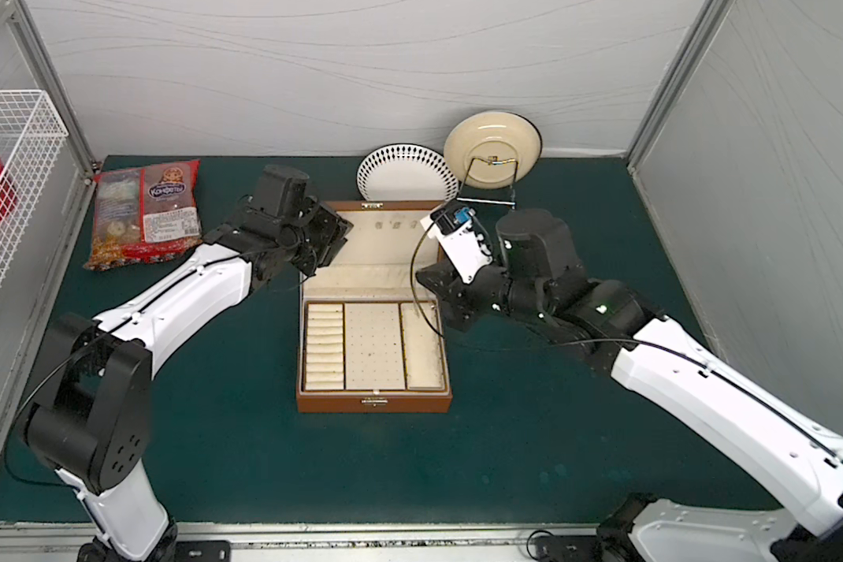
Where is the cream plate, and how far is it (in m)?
(488, 150), 1.055 m
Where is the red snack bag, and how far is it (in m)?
(150, 212), 1.091 m
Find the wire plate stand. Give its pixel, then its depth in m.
(459, 196), 1.133 m
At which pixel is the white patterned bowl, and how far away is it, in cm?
(390, 173), 120.3 cm
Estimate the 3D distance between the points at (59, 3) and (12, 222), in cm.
47.4
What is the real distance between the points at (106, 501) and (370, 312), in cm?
49.2
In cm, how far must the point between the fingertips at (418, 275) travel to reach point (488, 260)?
10.5
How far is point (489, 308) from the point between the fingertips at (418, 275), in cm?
13.0
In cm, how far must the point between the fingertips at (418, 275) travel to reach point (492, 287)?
13.4
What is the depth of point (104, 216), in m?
1.085
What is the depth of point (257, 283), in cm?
66.6
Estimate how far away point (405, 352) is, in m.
0.892
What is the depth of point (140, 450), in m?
0.507
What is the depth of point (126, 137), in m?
1.225
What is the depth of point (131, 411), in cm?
47.1
